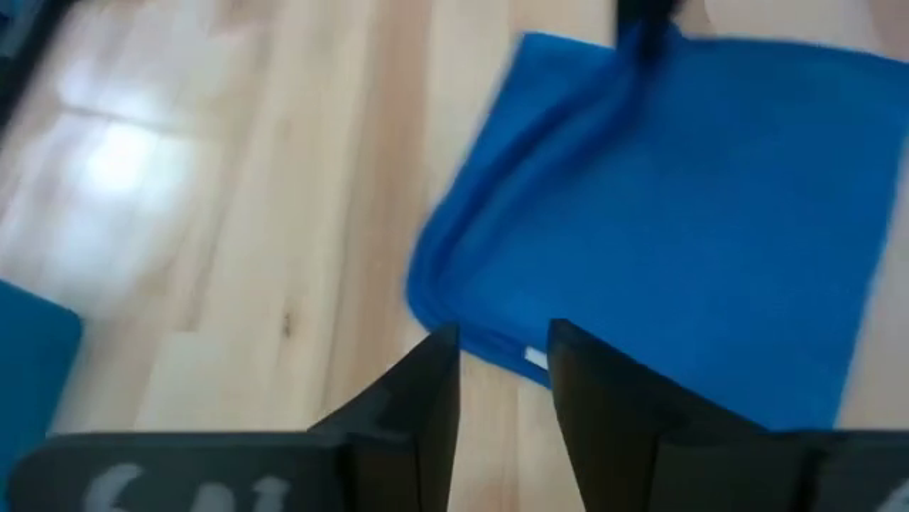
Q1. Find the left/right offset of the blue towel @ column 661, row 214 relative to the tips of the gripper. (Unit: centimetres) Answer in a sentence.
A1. The left/right displacement of the blue towel @ column 661, row 214 relative to the tool tip is 6.3 centimetres right.

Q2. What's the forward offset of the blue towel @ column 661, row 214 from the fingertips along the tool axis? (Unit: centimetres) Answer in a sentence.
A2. The remaining forward travel before the fingers are even with the blue towel @ column 661, row 214 is 6.5 centimetres.

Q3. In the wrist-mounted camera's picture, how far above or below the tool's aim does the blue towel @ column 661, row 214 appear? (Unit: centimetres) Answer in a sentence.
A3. Relative to where the jaws point in the wrist view, the blue towel @ column 661, row 214 is 1.5 centimetres up.

